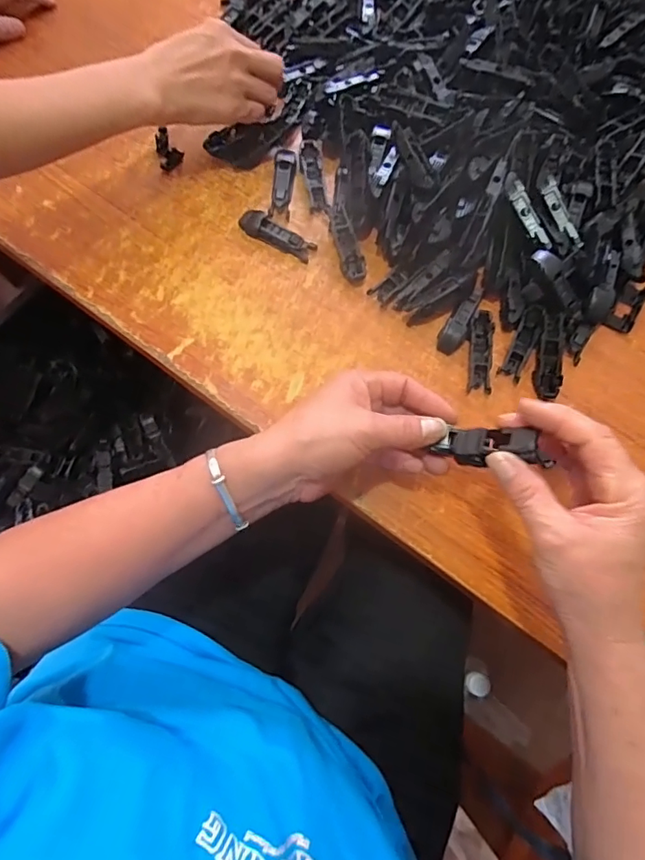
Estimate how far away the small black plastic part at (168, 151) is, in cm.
47.2
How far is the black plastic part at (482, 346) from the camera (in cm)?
42.5
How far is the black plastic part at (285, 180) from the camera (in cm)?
46.3
